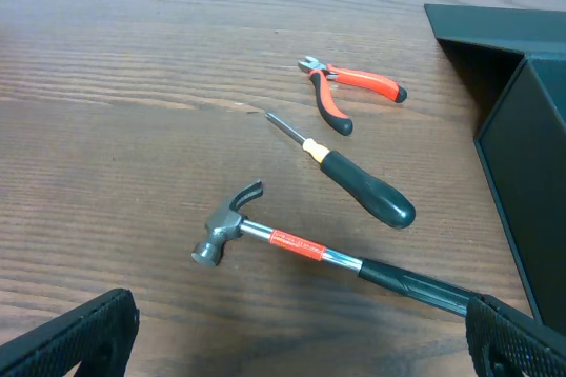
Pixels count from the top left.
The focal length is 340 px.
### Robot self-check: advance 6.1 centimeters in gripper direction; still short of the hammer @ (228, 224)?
yes

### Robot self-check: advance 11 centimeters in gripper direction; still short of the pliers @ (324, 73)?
yes

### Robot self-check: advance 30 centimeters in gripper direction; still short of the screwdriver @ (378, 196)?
no

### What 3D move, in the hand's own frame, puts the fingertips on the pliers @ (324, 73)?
Using the gripper's own axes, the move from the fingertips to the pliers @ (324, 73) is 0.019 meters right, 0.030 meters up and 0.267 meters forward.

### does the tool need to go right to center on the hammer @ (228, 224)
no

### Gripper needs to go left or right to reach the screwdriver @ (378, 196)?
For the screwdriver @ (378, 196), it's right.

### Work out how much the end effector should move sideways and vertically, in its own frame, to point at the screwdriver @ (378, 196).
The gripper should go 0.050 meters right and 0.033 meters down.

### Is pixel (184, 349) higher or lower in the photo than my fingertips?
In the photo, pixel (184, 349) appears lower than the fingertips.

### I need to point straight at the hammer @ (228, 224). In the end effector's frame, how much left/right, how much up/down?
The in-plane displacement from the gripper axis to the hammer @ (228, 224) amounts to 0.048 meters left and 0.042 meters down.

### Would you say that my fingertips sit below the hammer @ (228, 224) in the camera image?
Yes.

